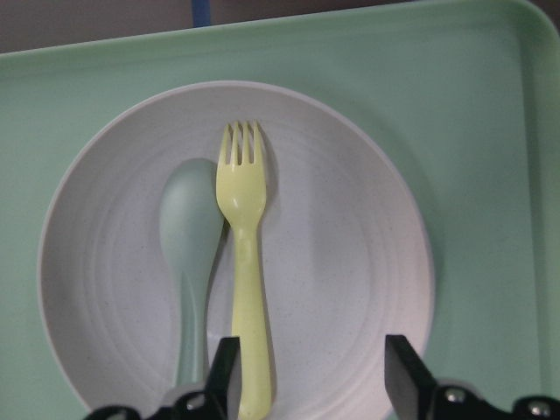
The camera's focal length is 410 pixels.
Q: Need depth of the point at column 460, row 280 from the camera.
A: 213 millimetres
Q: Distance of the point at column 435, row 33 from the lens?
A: 210 millimetres
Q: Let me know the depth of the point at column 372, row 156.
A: 200 millimetres
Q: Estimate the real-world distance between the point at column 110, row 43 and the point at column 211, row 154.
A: 85 millimetres
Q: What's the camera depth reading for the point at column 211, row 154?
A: 222 millimetres
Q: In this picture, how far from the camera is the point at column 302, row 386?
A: 223 millimetres
